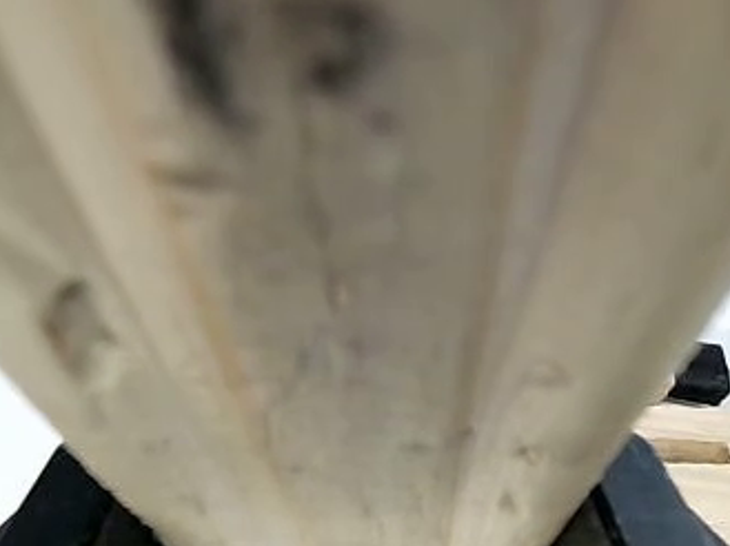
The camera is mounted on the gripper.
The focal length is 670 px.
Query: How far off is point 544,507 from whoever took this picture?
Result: Maybe 2.5 inches.
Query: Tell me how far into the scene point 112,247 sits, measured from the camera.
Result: It's 1.7 inches away.
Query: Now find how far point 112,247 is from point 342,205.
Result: Straight line: 0.6 inches.
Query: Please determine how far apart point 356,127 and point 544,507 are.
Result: It comes to 1.7 inches.
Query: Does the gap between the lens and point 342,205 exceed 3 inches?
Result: no
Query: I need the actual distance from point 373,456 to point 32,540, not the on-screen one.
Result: 1.3 inches or so.
